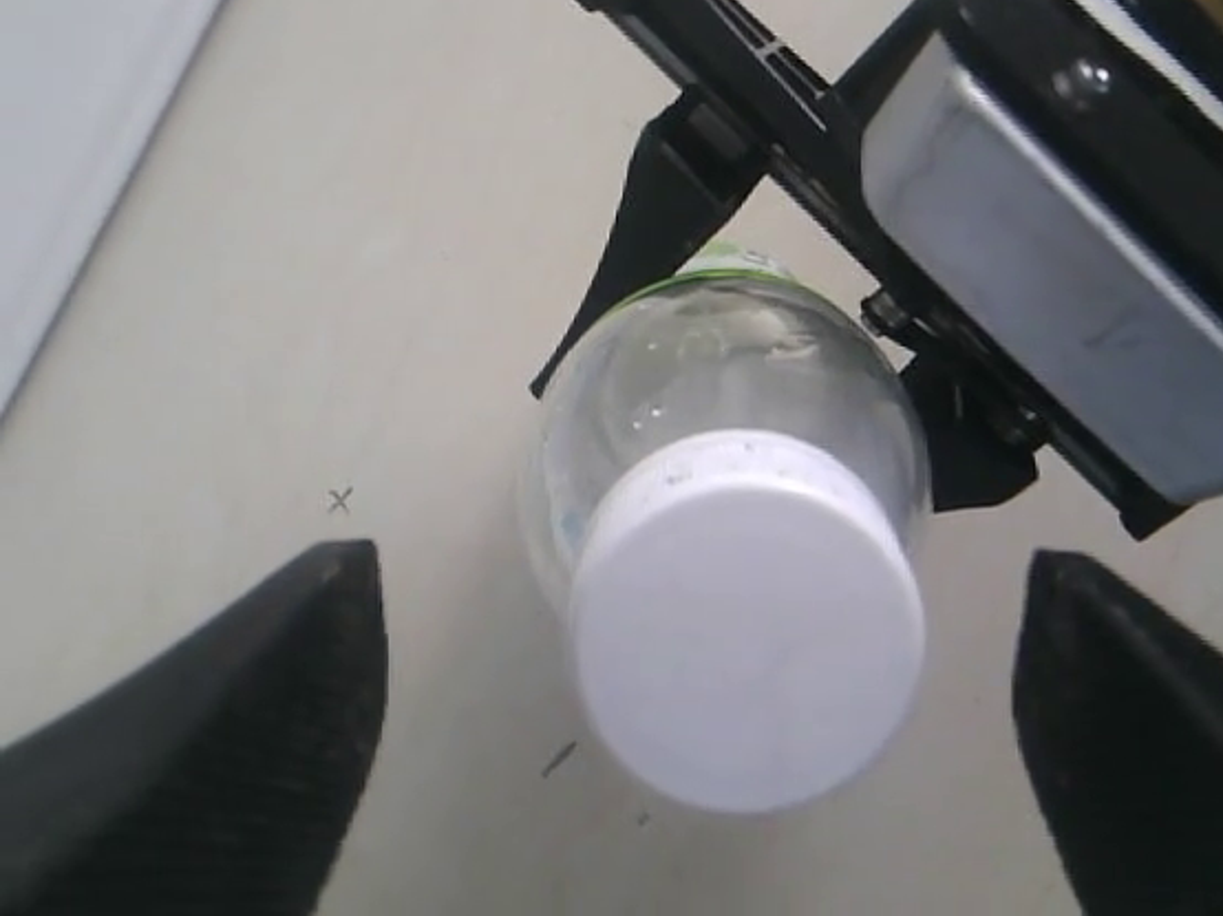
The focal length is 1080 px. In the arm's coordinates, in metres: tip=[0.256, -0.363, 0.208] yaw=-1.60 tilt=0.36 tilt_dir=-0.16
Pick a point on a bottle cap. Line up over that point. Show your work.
Bottle cap: pixel (749, 619)
Where the gripper would land: (717, 627)
Offset right in the picture ≈ 0.003 m
Offset up in the picture ≈ 0.004 m
Picture right, in the arm's axes = (cos(yaw), sin(yaw)) = (cos(-1.60), sin(-1.60)) = (-0.029, -1.000)
Picture up, in the arm's axes = (-sin(yaw), cos(yaw)) = (1.000, -0.029)
Move = offset right × picture right + offset up × picture up = 0.003 × (-0.029, -1.000) + 0.004 × (1.000, -0.029) = (0.004, -0.003) m
Goal = tip + move = (0.256, -0.363) + (0.004, -0.003) = (0.260, -0.366) m
Distance to move = √(0.004² + (-0.003)²) = 0.005 m
Lined up already (within 0.02 m)? 0.005 < 0.02, so yes
